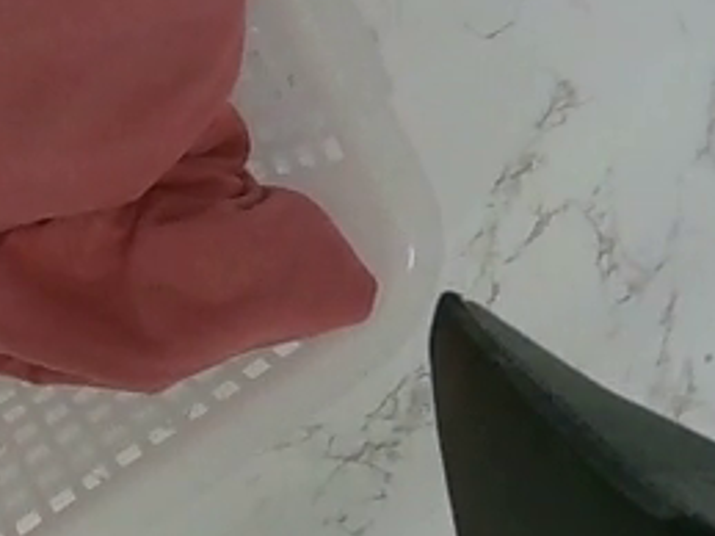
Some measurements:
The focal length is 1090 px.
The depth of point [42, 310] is 30.0 centimetres.
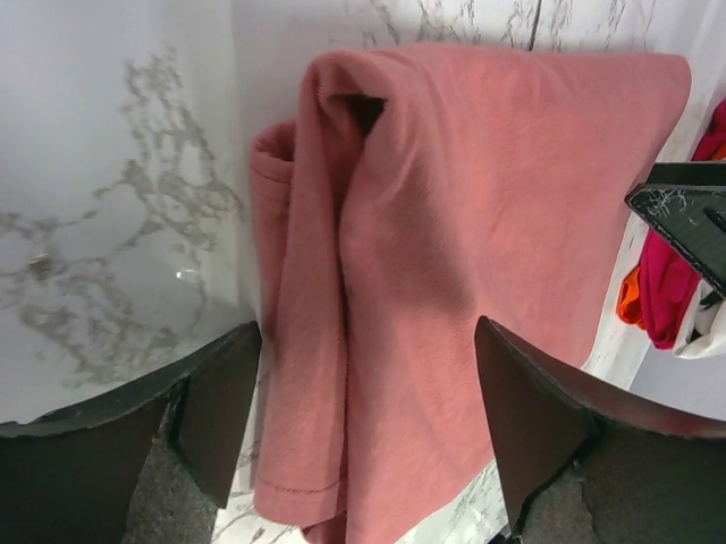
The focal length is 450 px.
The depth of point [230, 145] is 12.0 centimetres.
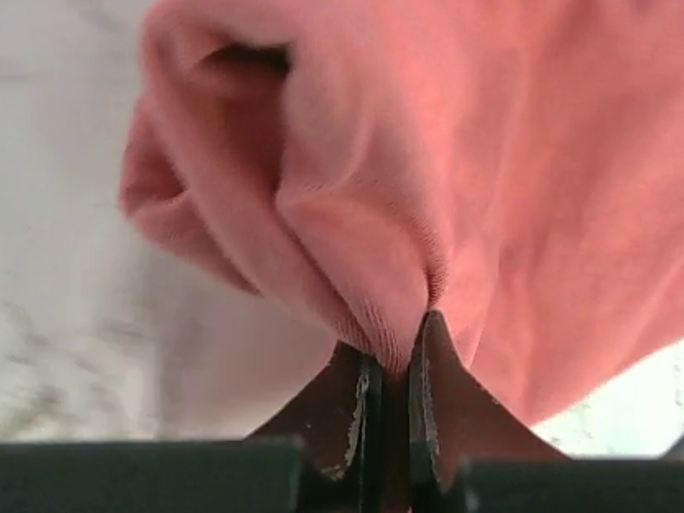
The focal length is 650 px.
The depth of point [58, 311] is 19.8 centimetres.
